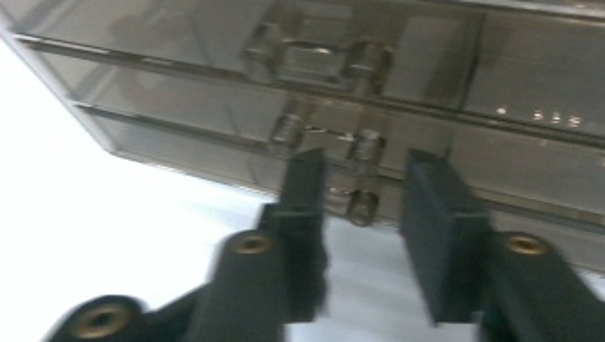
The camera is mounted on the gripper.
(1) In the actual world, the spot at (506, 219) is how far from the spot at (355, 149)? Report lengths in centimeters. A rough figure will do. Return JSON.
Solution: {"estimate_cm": 5}
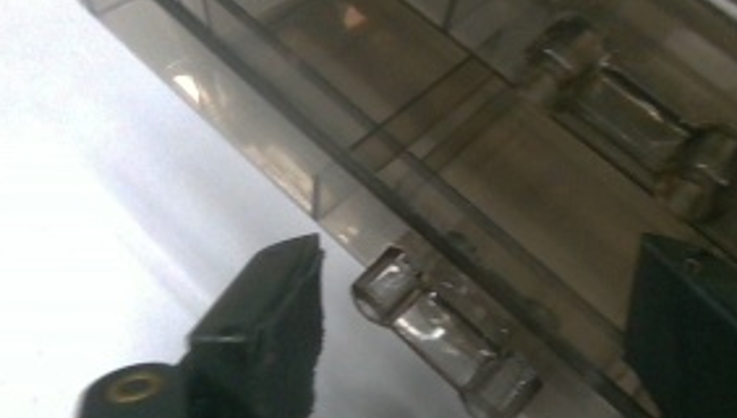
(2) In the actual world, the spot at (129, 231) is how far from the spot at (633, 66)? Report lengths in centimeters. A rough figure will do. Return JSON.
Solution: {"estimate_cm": 13}
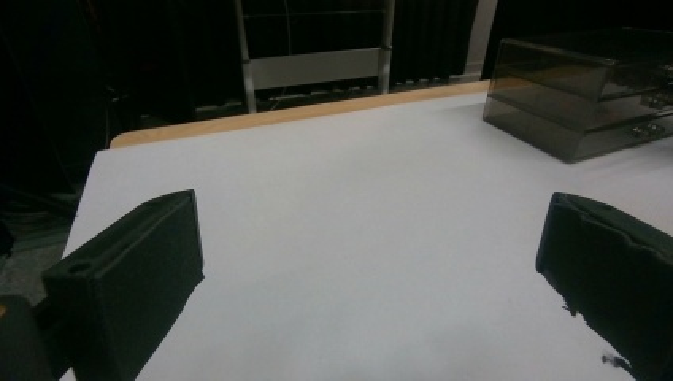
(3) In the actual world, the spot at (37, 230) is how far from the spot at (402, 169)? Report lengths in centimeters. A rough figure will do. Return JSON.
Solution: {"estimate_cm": 151}
